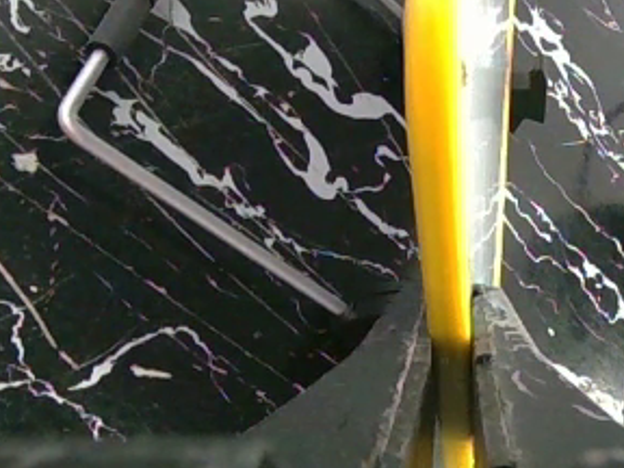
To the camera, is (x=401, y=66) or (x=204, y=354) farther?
(x=401, y=66)

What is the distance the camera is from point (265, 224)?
27.8cm

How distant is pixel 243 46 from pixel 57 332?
12.5 cm

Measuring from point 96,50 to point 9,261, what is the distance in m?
0.072

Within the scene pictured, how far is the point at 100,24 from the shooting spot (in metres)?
0.264

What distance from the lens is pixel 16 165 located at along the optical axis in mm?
235

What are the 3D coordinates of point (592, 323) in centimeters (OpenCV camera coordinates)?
(12.8, 4.2, 37.4)

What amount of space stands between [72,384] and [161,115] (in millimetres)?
88

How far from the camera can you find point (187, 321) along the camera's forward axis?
0.248 m

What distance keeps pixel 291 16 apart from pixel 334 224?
8.5 centimetres

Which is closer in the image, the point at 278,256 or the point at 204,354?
the point at 204,354

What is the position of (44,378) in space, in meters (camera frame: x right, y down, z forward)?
(-0.063, 0.034, 0.218)

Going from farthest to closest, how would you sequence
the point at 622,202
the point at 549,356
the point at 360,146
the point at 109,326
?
the point at 622,202 → the point at 549,356 → the point at 360,146 → the point at 109,326

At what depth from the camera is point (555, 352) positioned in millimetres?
348

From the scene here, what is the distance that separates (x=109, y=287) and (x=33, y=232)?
23mm

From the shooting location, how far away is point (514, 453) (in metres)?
0.078

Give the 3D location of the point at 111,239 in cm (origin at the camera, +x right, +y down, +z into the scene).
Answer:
(-5.3, 0.1, 24.3)

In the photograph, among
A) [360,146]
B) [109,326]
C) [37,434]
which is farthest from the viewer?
[360,146]

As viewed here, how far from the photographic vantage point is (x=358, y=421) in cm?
8.9

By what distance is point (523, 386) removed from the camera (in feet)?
0.317

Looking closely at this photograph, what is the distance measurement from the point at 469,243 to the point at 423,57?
0.105 ft

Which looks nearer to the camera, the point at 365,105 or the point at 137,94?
the point at 137,94

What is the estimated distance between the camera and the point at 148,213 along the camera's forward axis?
25.4 centimetres
